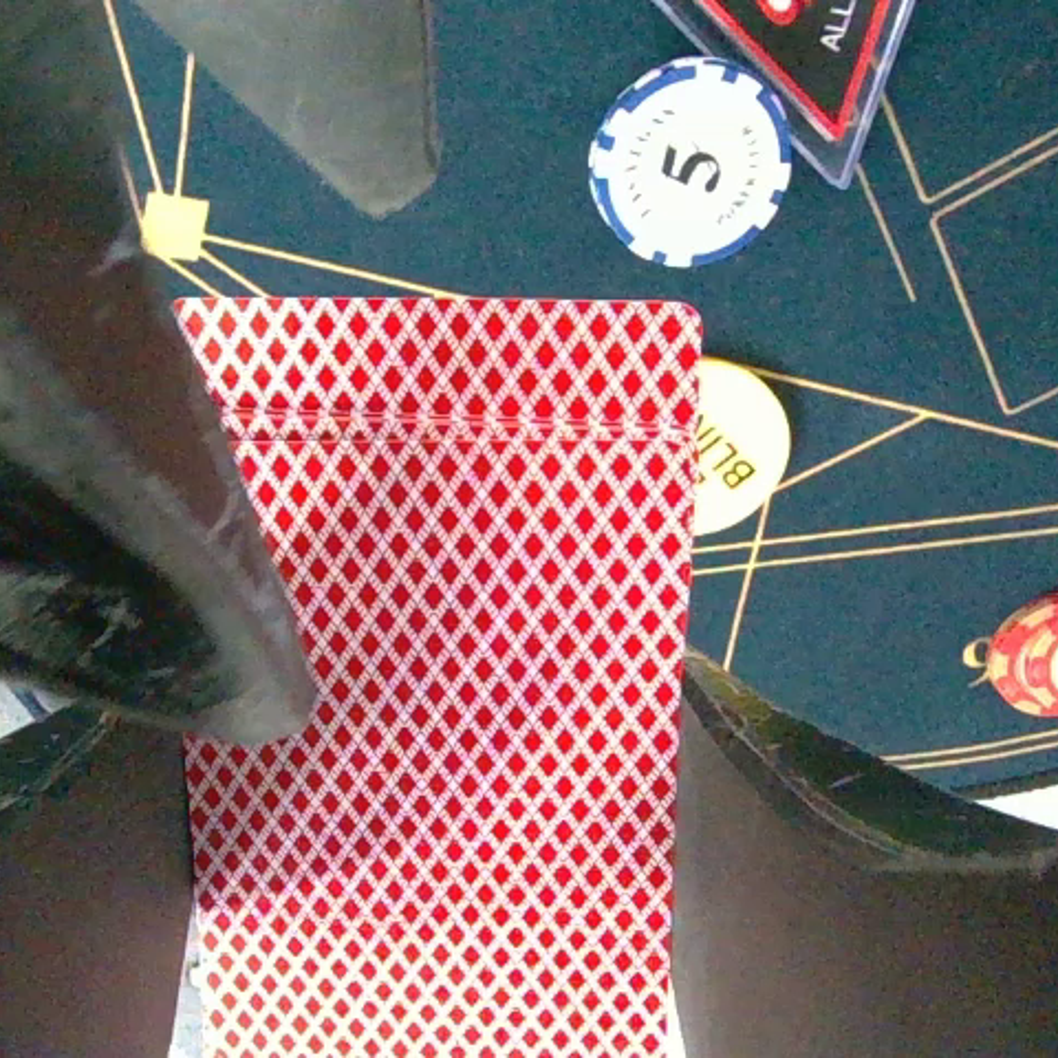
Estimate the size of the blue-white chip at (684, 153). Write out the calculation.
Actual span ~ 4.2 cm
Opposite edges: (623, 92), (762, 231)
Span in the image = sqrt((762 - 623)**2 + (231 - 92)**2) = 197 px
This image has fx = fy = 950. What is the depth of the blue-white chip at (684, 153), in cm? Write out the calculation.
Distance = focal length * actual span / span in the image = 950 * 4.2 / 197 = 20.3 cm
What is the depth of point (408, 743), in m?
0.114
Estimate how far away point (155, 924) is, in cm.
11.1
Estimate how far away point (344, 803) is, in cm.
11.6
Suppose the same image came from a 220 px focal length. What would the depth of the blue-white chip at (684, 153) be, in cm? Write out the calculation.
Distance = focal length * actual span / span in the image = 220 * 4.2 / 197 = 4.7 cm
